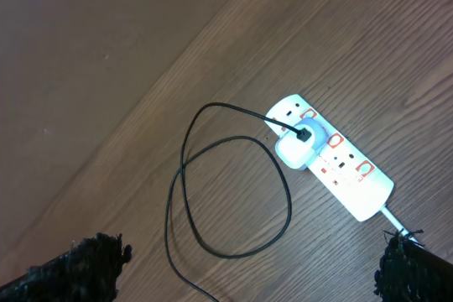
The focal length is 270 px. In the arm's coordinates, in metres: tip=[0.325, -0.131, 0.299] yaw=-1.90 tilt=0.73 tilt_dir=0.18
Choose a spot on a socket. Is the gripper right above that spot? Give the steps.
Socket: pixel (345, 168)
Spot straight below the gripper: (344, 215)
Gap right in the image ≈ 0.006 m
Gap up in the image ≈ 0.061 m
Image right, in the arm's axes = (cos(yaw), sin(yaw)) = (cos(-1.90), sin(-1.90)) = (-0.323, -0.946)
Image up, in the arm's axes = (-sin(yaw), cos(yaw)) = (0.946, -0.323)
Move = gap right * image right + gap up * image up = 0.006 * (-0.323, -0.946) + 0.061 * (0.946, -0.323) = (0.056, -0.025) m
Target = tip + move = (0.325, -0.131) + (0.056, -0.025) = (0.381, -0.156) m
Length of the move = sqrt(0.056^2 + (-0.025)^2) = 0.061 m
Lined up (within 0.02 m)? 0.061 >= 0.02, so no
